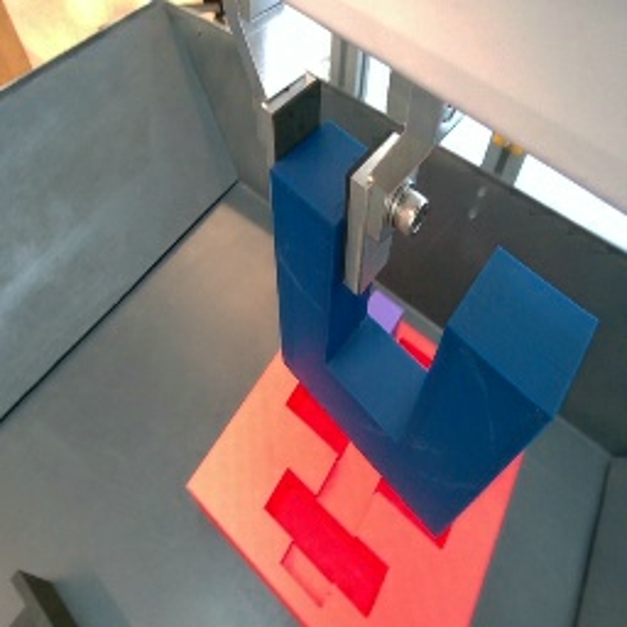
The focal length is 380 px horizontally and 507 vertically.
Q1. Could you check which is nearer to the camera, the spot at pixel <397, 566> or the spot at pixel <273, 319>?
A1. I'd say the spot at pixel <397, 566>.

Q2. Could you estimate how far the spot at pixel <557, 233> is from the camera?
A2. Approximately 35.4 cm.

Q3. What's the difference between how far the spot at pixel <157, 297> is and how far the spot at pixel <209, 495> is from the camera?
A3. The spot at pixel <157, 297> is 15.7 cm farther back.

Q4. Estimate depth: the spot at pixel <508, 309>.
A4. Looks like 10.6 cm.

Q5. Estimate the camera's range to the spot at pixel <40, 591>.
A5. Approximately 31.0 cm.

Q6. What's the as-the-crow-flies distance from the spot at pixel <397, 566> to the spot at pixel <209, 495>?
A6. It's about 16.2 cm.

